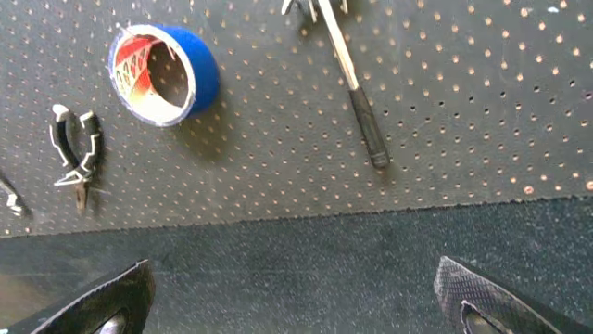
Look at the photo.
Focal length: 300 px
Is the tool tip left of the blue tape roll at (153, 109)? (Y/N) N.
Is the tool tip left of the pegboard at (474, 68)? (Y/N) Y.
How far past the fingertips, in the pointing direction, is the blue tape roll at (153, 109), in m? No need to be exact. 0.25 meters.
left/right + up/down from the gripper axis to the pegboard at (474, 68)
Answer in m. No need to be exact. 0.16 meters right, then 0.03 meters up.
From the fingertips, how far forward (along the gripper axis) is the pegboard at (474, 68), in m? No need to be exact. 0.21 meters.
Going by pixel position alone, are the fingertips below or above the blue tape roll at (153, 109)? Below.
